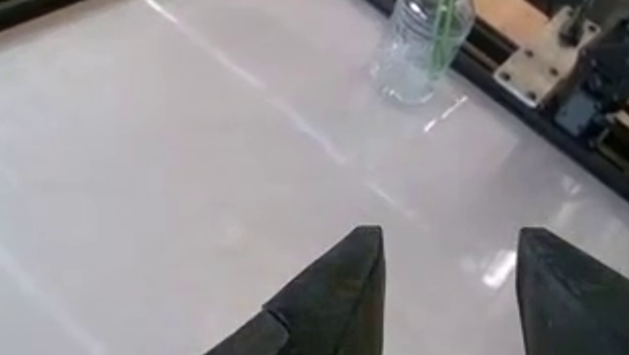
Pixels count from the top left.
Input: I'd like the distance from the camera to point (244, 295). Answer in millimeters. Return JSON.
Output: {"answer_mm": 430}
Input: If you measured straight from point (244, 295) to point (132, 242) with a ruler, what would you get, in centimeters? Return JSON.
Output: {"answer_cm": 7.8}
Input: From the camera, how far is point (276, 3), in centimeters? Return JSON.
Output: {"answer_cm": 61.6}
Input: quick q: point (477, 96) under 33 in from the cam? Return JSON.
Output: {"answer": true}
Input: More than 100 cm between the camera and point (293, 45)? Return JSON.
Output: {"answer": false}
